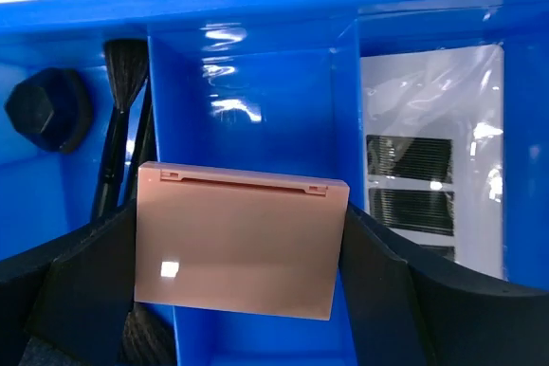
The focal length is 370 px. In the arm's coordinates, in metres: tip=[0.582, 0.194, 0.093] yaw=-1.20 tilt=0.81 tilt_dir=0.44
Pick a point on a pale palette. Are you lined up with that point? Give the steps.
Pale palette: at (240, 244)
Going straight down, the gripper lands at: (239, 208)
Error right in the picture: about 0.003 m
Error up in the picture: about -0.010 m
Picture right, in the arm's axes = (cos(yaw), sin(yaw)) = (cos(-1.20), sin(-1.20)) = (0.362, -0.932)
Picture up, in the arm's axes = (-sin(yaw), cos(yaw)) = (0.932, 0.362)
Move = error right * picture right + error up * picture up = 0.003 * (0.362, -0.932) + (-0.010) * (0.932, 0.362) = (-0.008, -0.006) m
Target = tip + move = (0.582, 0.194) + (-0.008, -0.006) = (0.574, 0.188) m
Length of the move = sqrt((-0.008)^2 + (-0.006)^2) = 0.010 m
Lined up (within 0.02 m)? 0.010 < 0.02, so yes
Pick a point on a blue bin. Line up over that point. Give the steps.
Blue bin: at (255, 2)
Going straight down, the gripper lands at: (239, 208)
Error right in the picture: about 0.008 m
Error up in the picture: about 0.073 m
Picture right, in the arm's axes = (cos(yaw), sin(yaw)) = (cos(-1.20), sin(-1.20)) = (0.362, -0.932)
Picture up, in the arm's axes = (-sin(yaw), cos(yaw)) = (0.932, 0.362)
Move = error right * picture right + error up * picture up = 0.008 * (0.362, -0.932) + 0.073 * (0.932, 0.362) = (0.071, 0.019) m
Target = tip + move = (0.582, 0.194) + (0.071, 0.019) = (0.653, 0.213) m
Length of the move = sqrt(0.071^2 + 0.019^2) = 0.073 m
Lined up to begin with (within 0.02 m)? 0.073 >= 0.02, so no
